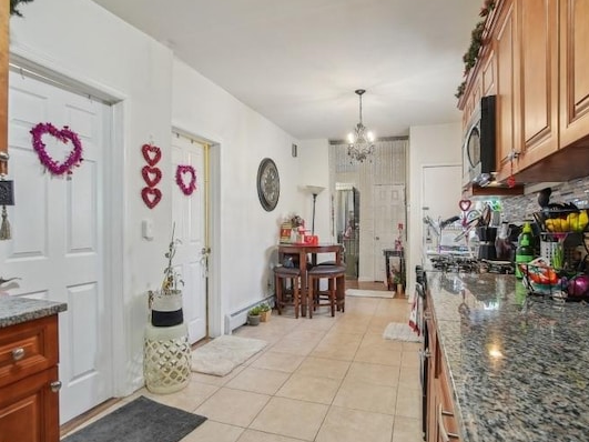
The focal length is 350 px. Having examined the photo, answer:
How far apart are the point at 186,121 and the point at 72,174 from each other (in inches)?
47.4

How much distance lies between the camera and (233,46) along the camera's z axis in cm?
278

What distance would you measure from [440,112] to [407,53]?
1.85 m

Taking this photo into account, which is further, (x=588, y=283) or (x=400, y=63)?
(x=400, y=63)

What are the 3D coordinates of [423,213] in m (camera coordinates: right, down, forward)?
(1.89, -0.10, 5.12)

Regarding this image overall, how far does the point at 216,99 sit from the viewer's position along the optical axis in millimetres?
3590

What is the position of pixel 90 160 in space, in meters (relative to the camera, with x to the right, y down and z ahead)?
(-1.31, -0.39, 2.29)

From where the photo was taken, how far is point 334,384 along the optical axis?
2.57m

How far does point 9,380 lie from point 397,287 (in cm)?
527

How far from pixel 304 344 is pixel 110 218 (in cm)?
209

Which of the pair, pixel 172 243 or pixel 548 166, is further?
pixel 172 243

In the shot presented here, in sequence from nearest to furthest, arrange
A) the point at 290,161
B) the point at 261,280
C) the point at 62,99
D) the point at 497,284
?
the point at 497,284, the point at 62,99, the point at 261,280, the point at 290,161

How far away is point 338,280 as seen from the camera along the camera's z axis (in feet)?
15.6

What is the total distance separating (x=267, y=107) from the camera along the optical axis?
4.25m

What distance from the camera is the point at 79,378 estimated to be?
218cm

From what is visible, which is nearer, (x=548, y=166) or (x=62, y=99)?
(x=548, y=166)

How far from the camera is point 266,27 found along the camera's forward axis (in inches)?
98.3

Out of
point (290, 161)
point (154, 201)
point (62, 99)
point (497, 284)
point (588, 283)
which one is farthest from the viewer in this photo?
point (290, 161)

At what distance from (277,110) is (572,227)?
11.6ft

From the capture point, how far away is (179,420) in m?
2.11

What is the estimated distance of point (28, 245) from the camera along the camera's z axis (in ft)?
6.36

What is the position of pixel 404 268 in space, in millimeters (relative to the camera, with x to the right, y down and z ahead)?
(1899, 815, 6015)

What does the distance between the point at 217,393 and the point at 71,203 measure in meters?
1.57
